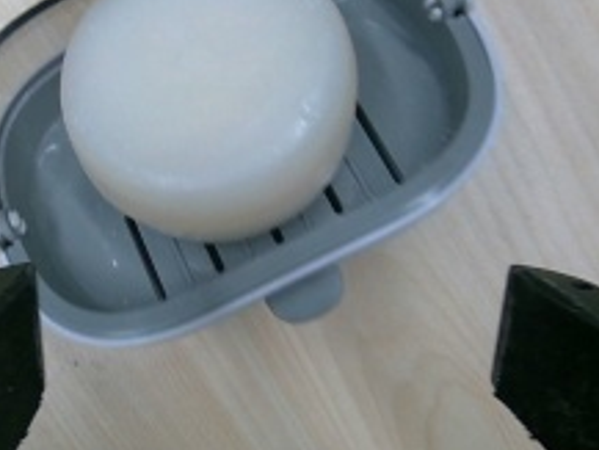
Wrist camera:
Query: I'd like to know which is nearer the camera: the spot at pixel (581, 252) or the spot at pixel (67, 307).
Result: The spot at pixel (67, 307) is closest.
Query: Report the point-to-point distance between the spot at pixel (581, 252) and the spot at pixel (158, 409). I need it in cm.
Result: About 15.1 cm apart.
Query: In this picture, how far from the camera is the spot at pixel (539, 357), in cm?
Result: Its depth is about 8.8 cm.
